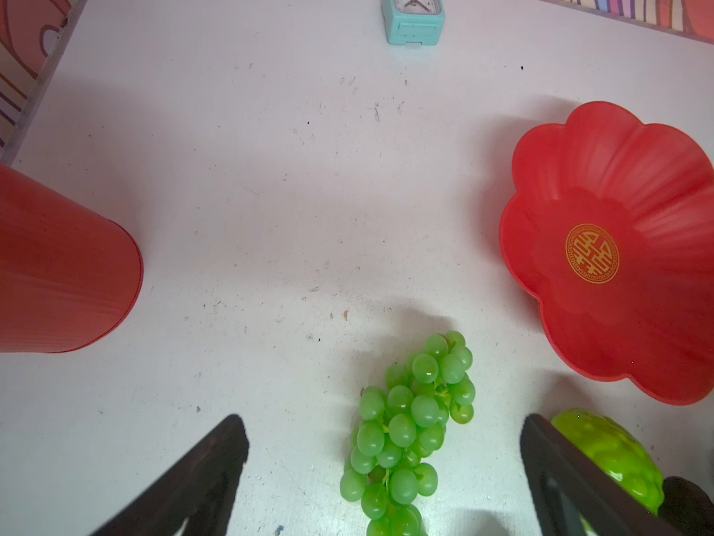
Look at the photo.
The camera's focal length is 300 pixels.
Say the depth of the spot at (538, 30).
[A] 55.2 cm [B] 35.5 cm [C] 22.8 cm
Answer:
[B] 35.5 cm
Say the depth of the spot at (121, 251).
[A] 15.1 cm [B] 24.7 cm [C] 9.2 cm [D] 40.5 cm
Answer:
[B] 24.7 cm
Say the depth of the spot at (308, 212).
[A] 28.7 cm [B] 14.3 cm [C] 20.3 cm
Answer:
[A] 28.7 cm
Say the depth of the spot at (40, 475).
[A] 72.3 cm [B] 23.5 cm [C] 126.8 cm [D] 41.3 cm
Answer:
[B] 23.5 cm
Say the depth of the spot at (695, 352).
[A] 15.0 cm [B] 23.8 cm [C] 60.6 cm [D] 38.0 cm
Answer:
[B] 23.8 cm
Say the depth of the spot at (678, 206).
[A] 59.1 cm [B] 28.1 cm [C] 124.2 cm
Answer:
[B] 28.1 cm
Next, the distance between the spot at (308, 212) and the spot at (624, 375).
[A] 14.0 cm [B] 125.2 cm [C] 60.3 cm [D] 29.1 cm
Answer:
[D] 29.1 cm
